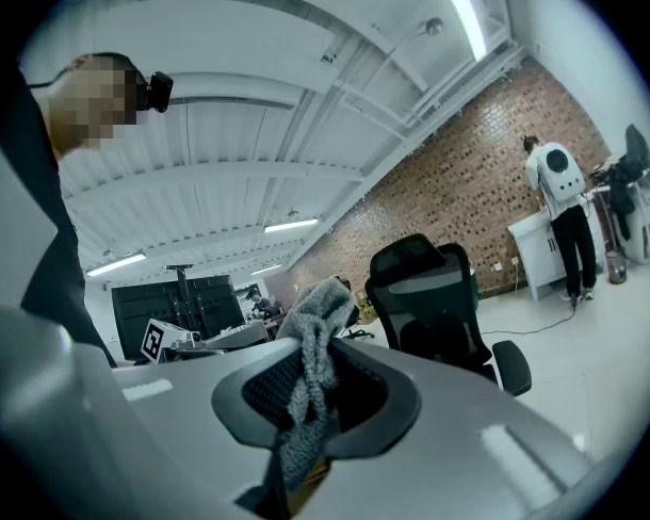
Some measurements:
Input: How much deeper does the spot at (x=395, y=166) sit in the image than the chair at (x=433, y=305)? (in meters)
Output: 1.76 m
Input: In terms of depth, which comes first from the camera: the spot at (x=355, y=336) or the spot at (x=324, y=108)?
Output: the spot at (x=324, y=108)
Input: Let me know the depth of the spot at (x=227, y=296). (in meters)
Output: 1.56 m
Input: Which of the spot at (x=336, y=196) or the spot at (x=460, y=164) is the shorter distance from the camera?
Output: the spot at (x=460, y=164)
Input: From the camera, how far is the spot at (x=455, y=179)? (in meters)
Output: 1.74 m
Input: Based on this photo, what's the distance between the chair at (x=433, y=305) and the spot at (x=455, y=179)? (in meters)
Output: 2.17 m
